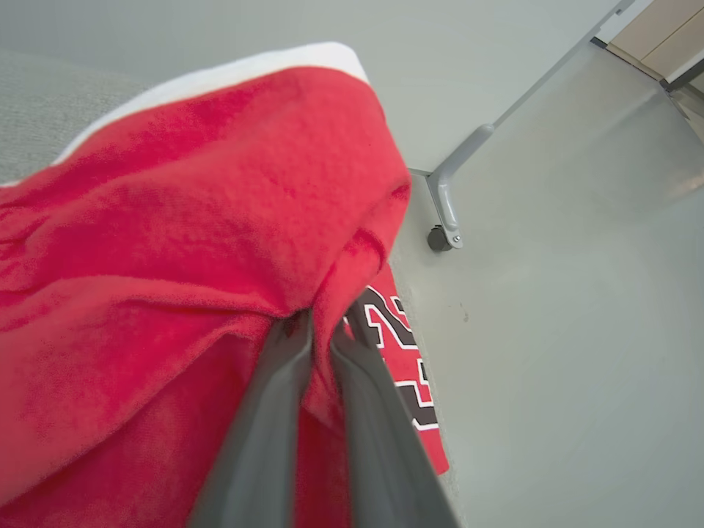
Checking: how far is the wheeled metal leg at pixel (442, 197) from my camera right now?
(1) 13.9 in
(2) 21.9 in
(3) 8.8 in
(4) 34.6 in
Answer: (4)
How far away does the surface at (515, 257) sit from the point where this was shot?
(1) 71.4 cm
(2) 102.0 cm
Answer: (2)
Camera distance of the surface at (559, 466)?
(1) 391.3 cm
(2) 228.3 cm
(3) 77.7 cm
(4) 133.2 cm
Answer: (3)
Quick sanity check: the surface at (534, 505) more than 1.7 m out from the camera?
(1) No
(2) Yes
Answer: (1)
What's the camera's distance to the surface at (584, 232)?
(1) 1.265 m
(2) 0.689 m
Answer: (1)
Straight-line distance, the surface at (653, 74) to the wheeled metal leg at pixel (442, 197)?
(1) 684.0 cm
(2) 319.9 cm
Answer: (2)
